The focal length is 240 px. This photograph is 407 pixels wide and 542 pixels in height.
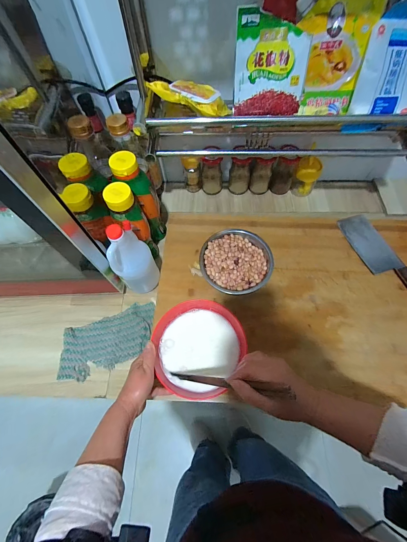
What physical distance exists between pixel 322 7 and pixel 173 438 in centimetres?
130.2

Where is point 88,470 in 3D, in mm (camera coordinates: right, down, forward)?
(-136, 235, 286)

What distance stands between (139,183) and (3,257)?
0.38m

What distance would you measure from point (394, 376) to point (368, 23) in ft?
2.00

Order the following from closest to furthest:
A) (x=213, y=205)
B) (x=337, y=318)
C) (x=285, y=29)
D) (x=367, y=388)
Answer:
(x=285, y=29)
(x=367, y=388)
(x=337, y=318)
(x=213, y=205)

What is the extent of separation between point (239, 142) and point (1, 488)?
1725 mm

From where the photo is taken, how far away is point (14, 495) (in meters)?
1.11

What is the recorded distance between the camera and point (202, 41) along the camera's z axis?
1.452 ft

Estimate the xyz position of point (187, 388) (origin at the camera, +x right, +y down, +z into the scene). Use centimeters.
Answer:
(-2.8, 20.9, 43.2)

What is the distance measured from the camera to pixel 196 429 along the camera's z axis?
1017 millimetres

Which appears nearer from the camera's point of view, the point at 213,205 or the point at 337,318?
the point at 337,318

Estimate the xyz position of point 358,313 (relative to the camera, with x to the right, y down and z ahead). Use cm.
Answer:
(34.1, 9.3, 53.3)

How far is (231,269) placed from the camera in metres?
0.55

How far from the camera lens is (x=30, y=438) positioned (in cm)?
117.0

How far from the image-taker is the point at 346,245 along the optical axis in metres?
0.61

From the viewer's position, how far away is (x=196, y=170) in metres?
0.66

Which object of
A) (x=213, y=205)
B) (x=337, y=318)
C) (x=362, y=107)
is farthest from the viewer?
(x=213, y=205)

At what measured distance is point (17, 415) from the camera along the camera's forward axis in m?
1.17

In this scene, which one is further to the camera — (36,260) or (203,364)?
(36,260)

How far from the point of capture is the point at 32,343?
0.56 m

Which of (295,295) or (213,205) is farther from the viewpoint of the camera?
(213,205)

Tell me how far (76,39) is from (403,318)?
0.84 meters

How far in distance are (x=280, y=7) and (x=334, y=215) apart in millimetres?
447
